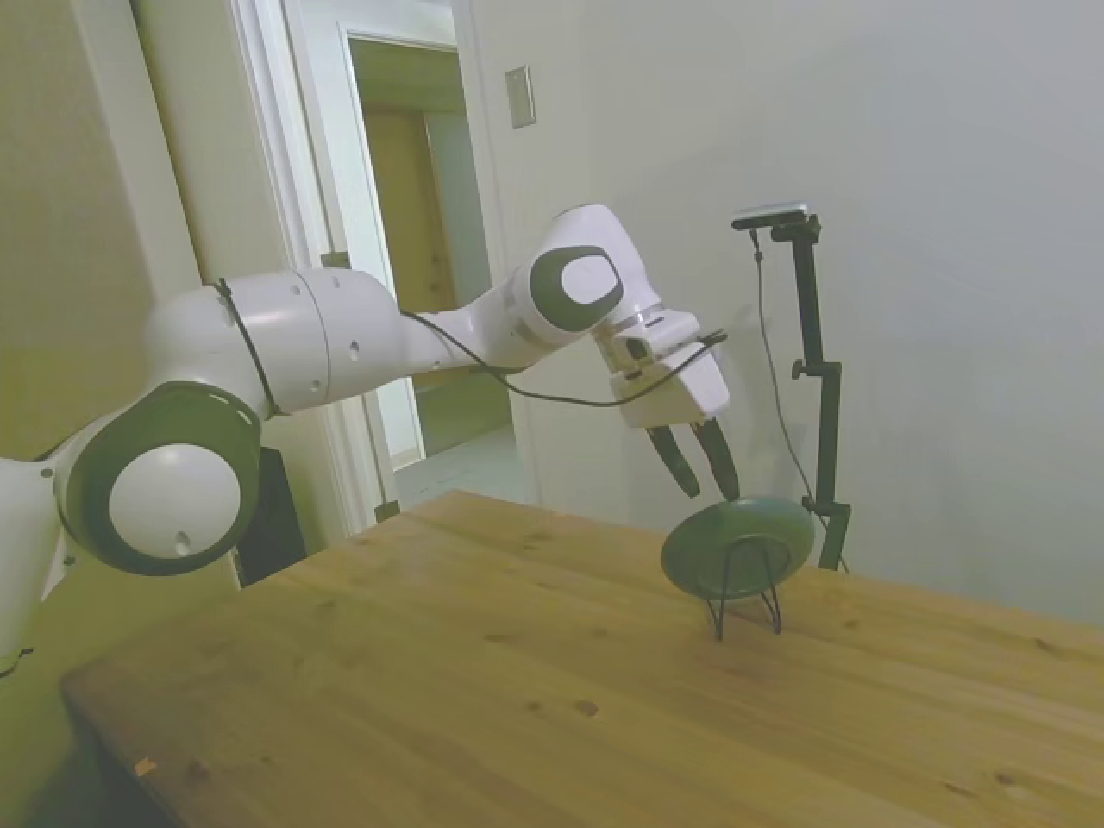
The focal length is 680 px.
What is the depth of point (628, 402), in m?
0.813
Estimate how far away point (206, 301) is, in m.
0.472
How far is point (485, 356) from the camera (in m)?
0.730
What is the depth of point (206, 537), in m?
0.411
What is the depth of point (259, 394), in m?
0.485
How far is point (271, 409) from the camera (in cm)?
50.5
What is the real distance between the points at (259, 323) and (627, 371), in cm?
39.3
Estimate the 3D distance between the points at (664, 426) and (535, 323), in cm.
23.1
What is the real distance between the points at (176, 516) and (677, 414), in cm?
47.8
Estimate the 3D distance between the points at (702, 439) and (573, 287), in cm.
20.8
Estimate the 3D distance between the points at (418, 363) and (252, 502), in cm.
26.1
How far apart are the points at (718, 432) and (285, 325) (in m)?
0.436
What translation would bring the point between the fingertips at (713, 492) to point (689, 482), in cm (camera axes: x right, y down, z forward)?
-2.0, -0.8, 3.7
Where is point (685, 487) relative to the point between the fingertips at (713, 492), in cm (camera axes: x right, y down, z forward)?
-2.4, -0.2, 3.5
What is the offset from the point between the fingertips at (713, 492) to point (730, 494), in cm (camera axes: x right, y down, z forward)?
0.7, -0.4, -4.7
